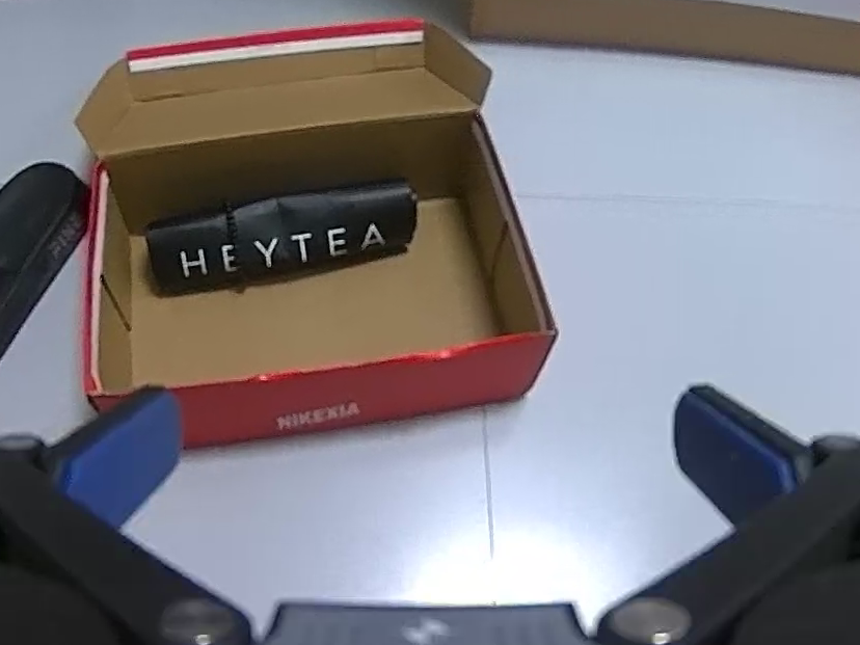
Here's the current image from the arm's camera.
**Question:** Swinging the camera left or right would put the rolled black HEYTEA bag at (284, 249) farther from the centre of view. Which is it?
**Answer:** Right.

**Question:** To bring the rolled black HEYTEA bag at (284, 249) to the middle of the view, should the image content be dragged left or right?
**Answer:** Right.

